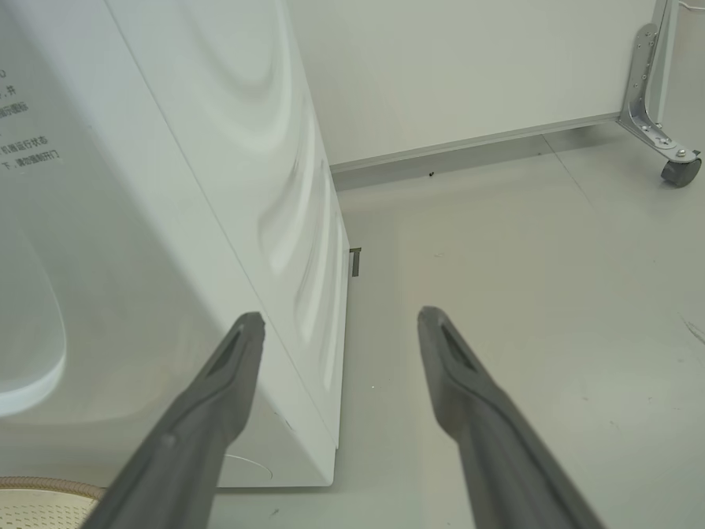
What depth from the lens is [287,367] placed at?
12.50 inches

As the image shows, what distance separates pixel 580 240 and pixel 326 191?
0.407 meters

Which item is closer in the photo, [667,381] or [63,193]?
[63,193]

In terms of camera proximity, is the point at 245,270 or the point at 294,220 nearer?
the point at 245,270

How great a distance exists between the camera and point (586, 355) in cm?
47.9

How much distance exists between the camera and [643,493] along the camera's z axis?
1.188 ft

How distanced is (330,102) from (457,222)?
1.024 feet

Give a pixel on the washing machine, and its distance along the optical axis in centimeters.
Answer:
[154,184], 18.2 centimeters

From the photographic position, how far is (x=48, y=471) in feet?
1.375

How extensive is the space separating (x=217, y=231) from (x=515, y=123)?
26.44 inches

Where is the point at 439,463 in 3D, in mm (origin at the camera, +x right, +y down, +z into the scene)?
(94, 218, 421)

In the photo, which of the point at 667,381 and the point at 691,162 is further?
the point at 691,162

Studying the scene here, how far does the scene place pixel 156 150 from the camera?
0.609 feet

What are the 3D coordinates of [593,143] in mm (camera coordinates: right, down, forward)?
(485, -246, 789)

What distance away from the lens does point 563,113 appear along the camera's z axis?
2.362ft

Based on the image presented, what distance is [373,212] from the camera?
0.784 meters

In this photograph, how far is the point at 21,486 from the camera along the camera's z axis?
1.231 feet

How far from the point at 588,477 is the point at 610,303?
0.241 meters
